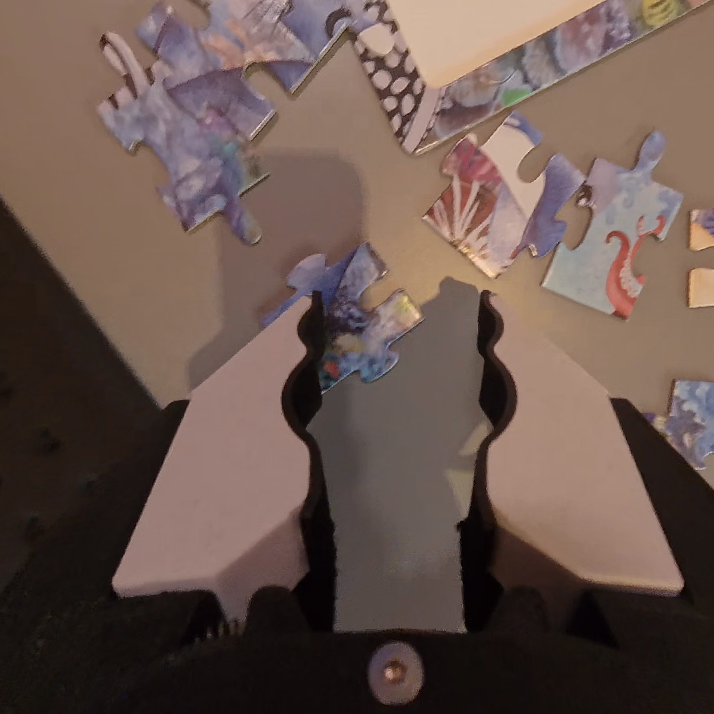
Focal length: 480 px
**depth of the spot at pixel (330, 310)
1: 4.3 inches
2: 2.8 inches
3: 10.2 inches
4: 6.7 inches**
4

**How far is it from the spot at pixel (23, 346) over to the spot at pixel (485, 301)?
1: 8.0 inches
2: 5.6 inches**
2

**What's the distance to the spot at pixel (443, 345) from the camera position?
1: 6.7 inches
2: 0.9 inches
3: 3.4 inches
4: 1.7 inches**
1

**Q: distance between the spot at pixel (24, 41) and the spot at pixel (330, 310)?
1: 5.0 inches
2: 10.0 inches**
1

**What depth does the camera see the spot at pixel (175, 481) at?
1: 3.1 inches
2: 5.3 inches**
1

